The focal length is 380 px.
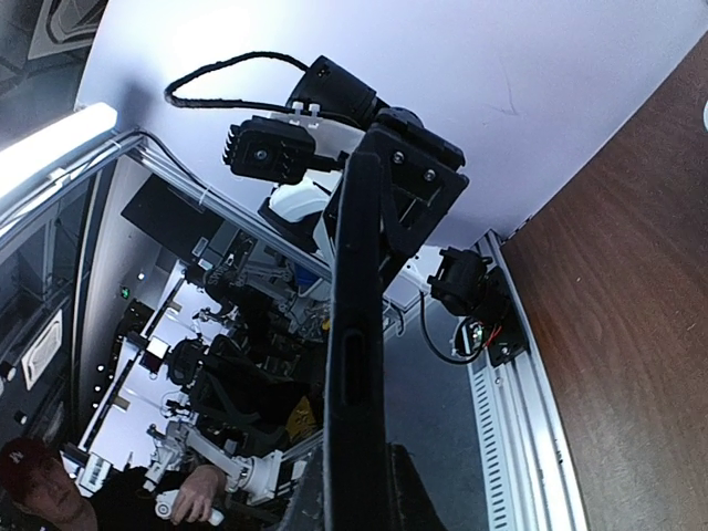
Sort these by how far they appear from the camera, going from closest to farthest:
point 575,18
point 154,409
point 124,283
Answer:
point 575,18
point 154,409
point 124,283

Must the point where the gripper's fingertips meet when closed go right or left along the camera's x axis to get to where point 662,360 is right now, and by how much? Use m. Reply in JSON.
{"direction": "right", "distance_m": 0.330}

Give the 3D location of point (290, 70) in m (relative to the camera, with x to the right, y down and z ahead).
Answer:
(-0.119, -0.331, 0.582)

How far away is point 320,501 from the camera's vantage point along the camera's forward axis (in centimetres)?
6.6

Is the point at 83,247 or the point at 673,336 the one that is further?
the point at 83,247

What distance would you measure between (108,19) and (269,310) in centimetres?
339.4

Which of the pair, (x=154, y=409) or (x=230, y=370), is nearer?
(x=230, y=370)

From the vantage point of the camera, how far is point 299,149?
0.220 metres

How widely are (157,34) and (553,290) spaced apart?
0.816 metres

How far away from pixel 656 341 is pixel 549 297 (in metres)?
0.203

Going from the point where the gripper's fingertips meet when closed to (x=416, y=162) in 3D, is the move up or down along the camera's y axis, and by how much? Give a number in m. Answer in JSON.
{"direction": "up", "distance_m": 0.112}

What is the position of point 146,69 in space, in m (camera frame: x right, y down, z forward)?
(-0.411, -0.374, 0.580)

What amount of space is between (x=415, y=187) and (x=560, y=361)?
373mm

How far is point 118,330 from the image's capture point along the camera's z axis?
4.514 meters

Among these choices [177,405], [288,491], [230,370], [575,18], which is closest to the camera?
[575,18]

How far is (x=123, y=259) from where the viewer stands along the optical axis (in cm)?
419.4

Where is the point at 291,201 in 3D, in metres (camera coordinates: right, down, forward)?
(-0.092, -0.082, 0.501)

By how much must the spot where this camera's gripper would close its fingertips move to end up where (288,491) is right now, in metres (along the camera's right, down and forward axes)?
(-0.180, 0.518, 0.716)

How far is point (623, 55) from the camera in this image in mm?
497

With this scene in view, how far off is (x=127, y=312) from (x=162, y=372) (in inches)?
74.51

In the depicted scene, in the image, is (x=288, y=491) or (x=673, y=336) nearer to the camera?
(x=673, y=336)

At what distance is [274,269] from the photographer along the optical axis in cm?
140.1

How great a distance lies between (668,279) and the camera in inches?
13.62

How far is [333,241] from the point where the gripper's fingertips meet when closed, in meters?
0.153

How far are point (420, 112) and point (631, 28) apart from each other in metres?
0.450

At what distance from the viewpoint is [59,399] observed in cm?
401.9

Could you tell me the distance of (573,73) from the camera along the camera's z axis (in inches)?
21.18
